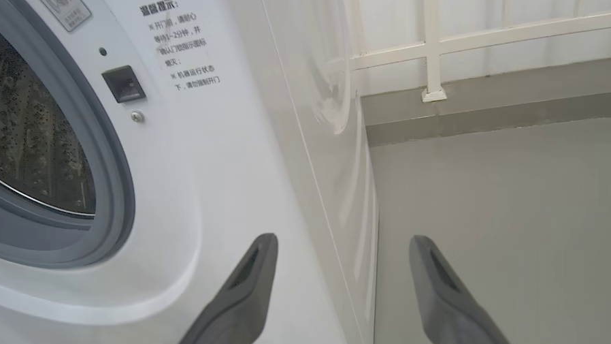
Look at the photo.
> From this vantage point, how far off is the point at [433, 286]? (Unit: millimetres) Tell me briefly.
Estimated at 77 mm.
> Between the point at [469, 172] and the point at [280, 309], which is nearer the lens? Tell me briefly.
Going with the point at [280, 309].
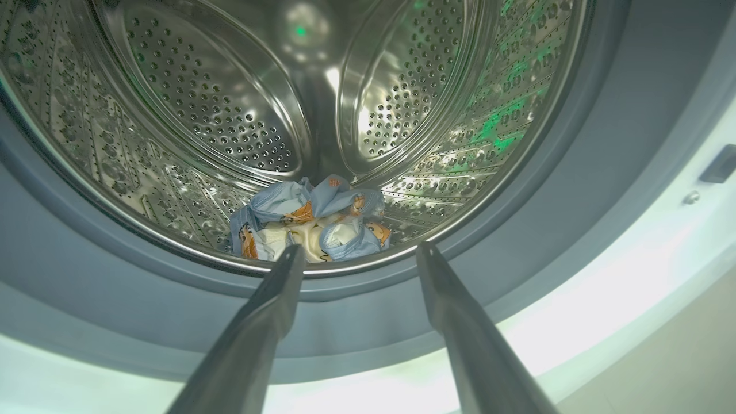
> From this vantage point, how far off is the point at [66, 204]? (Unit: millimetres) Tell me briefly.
Estimated at 135 mm.
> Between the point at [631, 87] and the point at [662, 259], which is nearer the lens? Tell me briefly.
Going with the point at [631, 87].
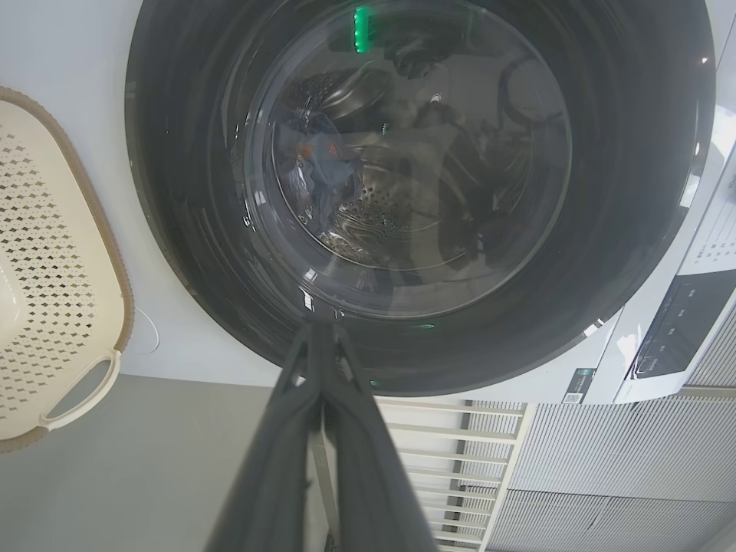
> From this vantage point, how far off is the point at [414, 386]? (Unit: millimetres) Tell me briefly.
Estimated at 425 mm.
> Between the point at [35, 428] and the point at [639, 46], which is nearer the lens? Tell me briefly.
Going with the point at [639, 46].
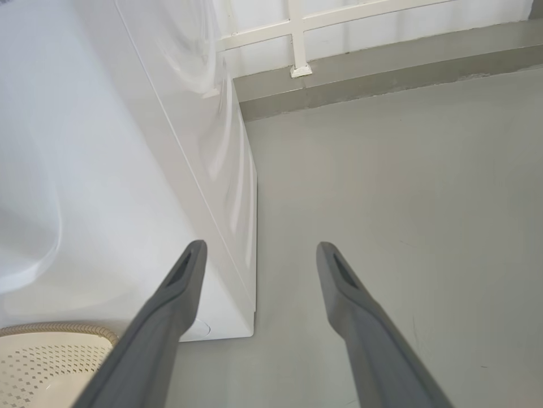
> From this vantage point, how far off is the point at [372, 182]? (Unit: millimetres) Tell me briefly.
Estimated at 629 mm.
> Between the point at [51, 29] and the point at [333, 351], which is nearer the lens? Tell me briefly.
Going with the point at [51, 29].
